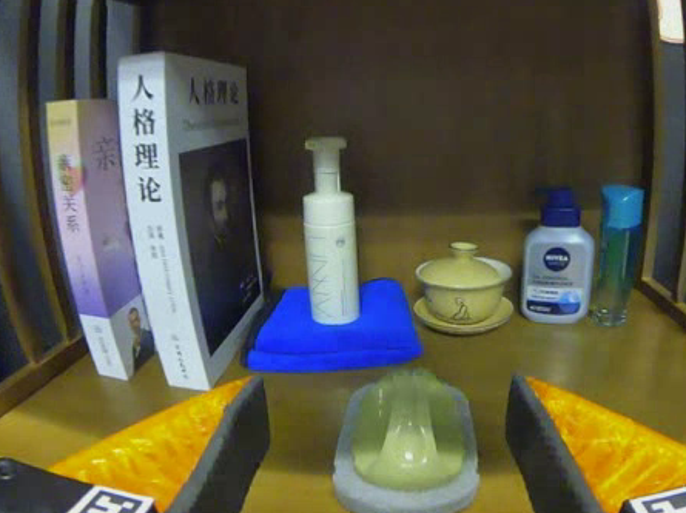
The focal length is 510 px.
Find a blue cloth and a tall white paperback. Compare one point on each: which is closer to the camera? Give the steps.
Blue cloth: pixel (301, 345), depth ≈ 35.8 cm
Tall white paperback: pixel (184, 102), depth ≈ 30.9 cm
Depths: 30.9 < 35.8
Closer to the camera: tall white paperback
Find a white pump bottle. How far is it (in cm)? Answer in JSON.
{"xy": [329, 202], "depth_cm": 40.3}
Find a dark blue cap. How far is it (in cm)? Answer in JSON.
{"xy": [561, 207], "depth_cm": 40.9}
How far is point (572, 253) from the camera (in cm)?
40.6
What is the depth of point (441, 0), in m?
0.466
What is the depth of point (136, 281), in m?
0.348
